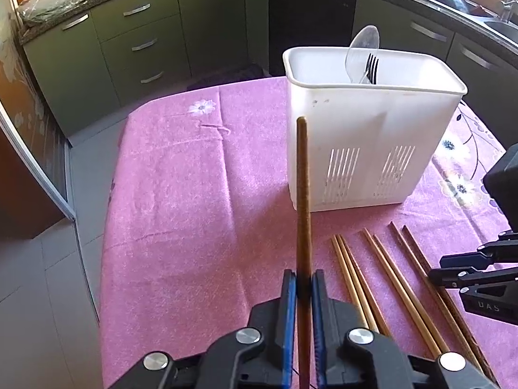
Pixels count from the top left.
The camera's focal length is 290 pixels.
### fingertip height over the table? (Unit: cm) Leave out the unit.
13.1

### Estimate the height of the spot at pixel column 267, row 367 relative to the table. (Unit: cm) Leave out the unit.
17.4

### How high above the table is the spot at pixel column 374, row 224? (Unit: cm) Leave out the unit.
0.0

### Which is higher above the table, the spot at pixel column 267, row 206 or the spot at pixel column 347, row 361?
spot at pixel column 347, row 361

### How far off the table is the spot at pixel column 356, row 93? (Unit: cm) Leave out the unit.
15.2

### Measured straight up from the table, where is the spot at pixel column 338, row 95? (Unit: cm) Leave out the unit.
14.9

